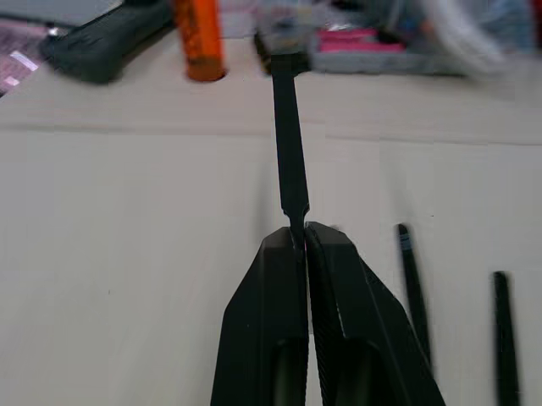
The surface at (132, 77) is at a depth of 39.2 cm.
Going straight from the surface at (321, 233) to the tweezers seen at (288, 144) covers 3.8 cm.
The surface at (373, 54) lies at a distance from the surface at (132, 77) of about 27.6 cm.
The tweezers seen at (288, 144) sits 11.1 cm from the camera.
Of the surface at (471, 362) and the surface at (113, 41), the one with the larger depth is the surface at (113, 41).
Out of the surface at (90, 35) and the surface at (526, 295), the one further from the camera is the surface at (90, 35).
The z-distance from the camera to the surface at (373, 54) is 35.2 cm.
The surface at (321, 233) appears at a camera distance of 8.5 cm.
